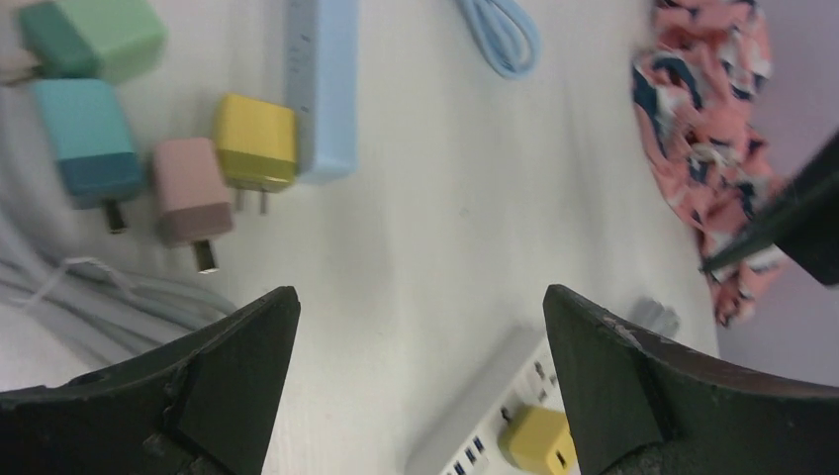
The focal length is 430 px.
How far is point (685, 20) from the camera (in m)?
0.56
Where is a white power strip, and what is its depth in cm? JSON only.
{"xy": [513, 383], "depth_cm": 32.1}
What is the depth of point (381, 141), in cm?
30.3
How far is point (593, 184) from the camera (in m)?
0.47
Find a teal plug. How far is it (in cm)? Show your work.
Pixel: (85, 124)
Opposite edges: (70, 79), (121, 232)
Size in the image = √((121 − 70)² + (232 − 79)²) = 161 px
Actual size ≈ 6.3 cm
Depth = focal length × actual size ÷ size in the image = 430 × 6.3 ÷ 161 = 16.8 cm
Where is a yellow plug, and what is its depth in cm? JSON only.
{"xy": [534, 442], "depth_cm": 28.3}
